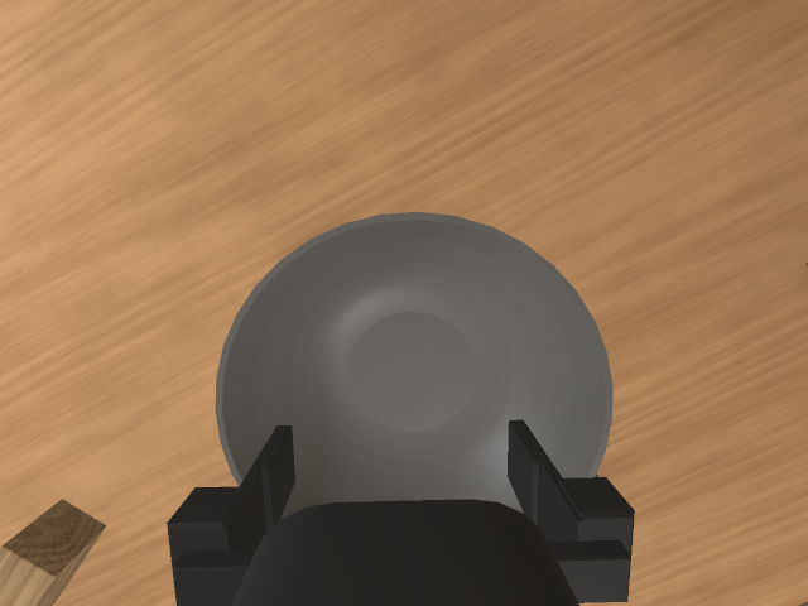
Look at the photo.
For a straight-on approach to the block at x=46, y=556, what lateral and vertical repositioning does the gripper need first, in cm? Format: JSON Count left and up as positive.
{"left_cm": 18.7, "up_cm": -8.9}
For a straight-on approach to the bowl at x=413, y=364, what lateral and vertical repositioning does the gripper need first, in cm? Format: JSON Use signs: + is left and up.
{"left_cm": -0.7, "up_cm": 0.8}
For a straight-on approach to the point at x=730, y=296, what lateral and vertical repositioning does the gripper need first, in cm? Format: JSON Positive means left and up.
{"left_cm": -17.8, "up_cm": 4.6}
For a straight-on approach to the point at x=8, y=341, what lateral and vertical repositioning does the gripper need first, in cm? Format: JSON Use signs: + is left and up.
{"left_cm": 21.9, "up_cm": 1.9}
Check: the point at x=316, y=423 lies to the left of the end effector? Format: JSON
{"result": true}
